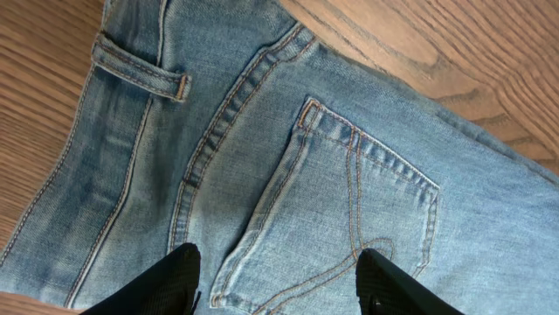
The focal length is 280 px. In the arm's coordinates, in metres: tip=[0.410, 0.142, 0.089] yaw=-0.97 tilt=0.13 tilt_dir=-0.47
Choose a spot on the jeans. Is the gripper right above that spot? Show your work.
Jeans: pixel (257, 151)
Where the gripper would land: (267, 185)
Offset right in the picture ~ -0.005 m
Offset up in the picture ~ 0.018 m
Picture right, in the arm's axes = (cos(yaw), sin(yaw)) = (cos(-0.97), sin(-0.97)) = (0.565, -0.825)
Picture up, in the arm's axes = (-sin(yaw), cos(yaw)) = (0.825, 0.565)
Move = offset right * picture right + offset up * picture up = -0.005 * (0.565, -0.825) + 0.018 * (0.825, 0.565) = (0.012, 0.014) m
Target = tip + move = (0.410, 0.142) + (0.012, 0.014) = (0.422, 0.156) m
Length of the move = sqrt(0.012**2 + 0.014**2) = 0.018 m
Lined up (within 0.02 m)? 0.018 < 0.02, so yes
